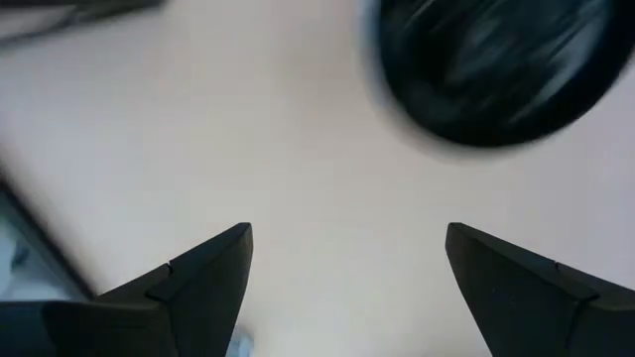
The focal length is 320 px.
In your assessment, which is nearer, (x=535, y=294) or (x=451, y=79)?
(x=535, y=294)

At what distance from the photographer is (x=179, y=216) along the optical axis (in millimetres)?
293

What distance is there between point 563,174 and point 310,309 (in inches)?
9.70

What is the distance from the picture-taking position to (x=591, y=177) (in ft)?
0.725

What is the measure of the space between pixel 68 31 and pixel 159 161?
10.5 centimetres

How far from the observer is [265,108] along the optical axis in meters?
0.230

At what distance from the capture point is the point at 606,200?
0.749ft

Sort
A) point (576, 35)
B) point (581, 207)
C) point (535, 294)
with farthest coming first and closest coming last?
point (581, 207)
point (576, 35)
point (535, 294)

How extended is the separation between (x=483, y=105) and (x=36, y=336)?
0.224m

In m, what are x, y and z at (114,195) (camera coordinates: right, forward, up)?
(-0.186, 0.288, -0.012)

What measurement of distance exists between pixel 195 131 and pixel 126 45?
0.236ft

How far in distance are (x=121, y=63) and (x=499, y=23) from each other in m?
0.246

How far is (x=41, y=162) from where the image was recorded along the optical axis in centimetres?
27.7

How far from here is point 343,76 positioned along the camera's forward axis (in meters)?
0.213

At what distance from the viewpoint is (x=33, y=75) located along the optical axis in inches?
9.30

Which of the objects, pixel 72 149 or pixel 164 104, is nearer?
pixel 164 104

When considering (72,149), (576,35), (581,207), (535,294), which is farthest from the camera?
(72,149)

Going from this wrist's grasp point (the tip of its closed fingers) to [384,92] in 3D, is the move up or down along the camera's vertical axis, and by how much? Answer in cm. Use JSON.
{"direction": "up", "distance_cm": 7.9}

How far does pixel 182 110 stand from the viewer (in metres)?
0.238

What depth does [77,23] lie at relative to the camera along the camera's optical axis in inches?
8.36

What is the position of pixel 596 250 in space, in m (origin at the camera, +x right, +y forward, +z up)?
(0.218, 0.250, -0.053)

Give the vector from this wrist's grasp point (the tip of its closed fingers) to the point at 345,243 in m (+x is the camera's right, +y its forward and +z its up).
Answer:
(0.012, 0.173, -0.034)

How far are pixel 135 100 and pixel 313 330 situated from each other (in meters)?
0.273

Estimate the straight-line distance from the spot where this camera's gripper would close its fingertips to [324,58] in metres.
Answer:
0.141

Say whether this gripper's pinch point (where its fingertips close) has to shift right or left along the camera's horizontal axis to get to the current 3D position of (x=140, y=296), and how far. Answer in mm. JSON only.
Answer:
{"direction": "left", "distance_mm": 44}

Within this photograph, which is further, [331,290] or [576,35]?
[331,290]

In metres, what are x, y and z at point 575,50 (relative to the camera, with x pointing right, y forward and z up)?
(0.147, 0.182, 0.076)
